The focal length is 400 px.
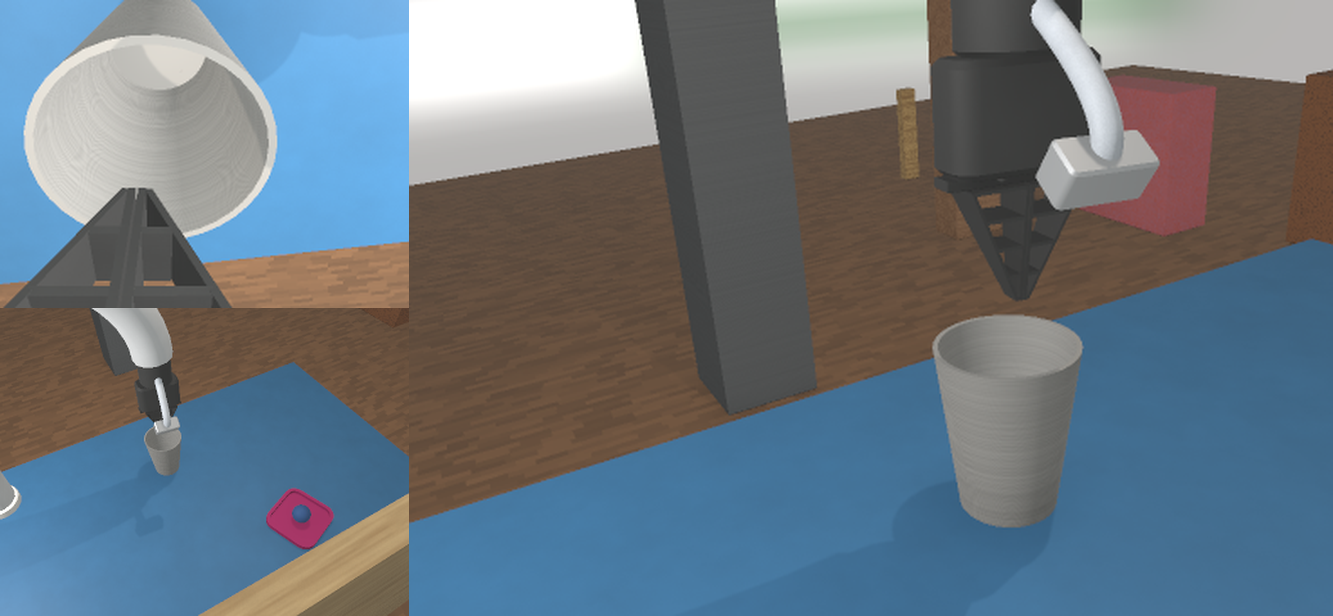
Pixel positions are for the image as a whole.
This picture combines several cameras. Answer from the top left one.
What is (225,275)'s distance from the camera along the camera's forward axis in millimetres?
1346

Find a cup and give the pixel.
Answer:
[153, 117]

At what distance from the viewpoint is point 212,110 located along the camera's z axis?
20.3 cm

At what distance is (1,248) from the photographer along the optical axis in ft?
1.037

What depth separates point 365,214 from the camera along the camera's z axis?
32.3cm

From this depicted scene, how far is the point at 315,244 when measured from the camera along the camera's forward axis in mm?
340

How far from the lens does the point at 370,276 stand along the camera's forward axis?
1405 mm
